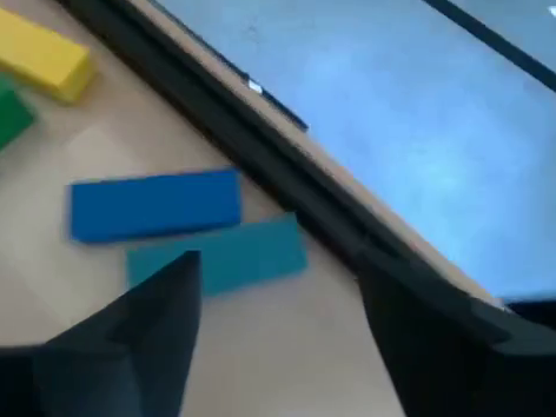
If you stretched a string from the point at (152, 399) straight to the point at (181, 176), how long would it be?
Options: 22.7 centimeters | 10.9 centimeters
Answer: 10.9 centimeters
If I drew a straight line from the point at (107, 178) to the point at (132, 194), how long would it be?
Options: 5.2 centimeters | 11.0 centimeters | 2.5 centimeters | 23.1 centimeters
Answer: 2.5 centimeters
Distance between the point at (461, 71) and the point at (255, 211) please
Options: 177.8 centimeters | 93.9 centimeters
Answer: 93.9 centimeters
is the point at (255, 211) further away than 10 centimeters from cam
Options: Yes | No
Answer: Yes
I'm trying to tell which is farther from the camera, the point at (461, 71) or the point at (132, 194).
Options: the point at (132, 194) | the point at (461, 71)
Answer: the point at (461, 71)
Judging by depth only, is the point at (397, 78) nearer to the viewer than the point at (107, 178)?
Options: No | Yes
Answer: No
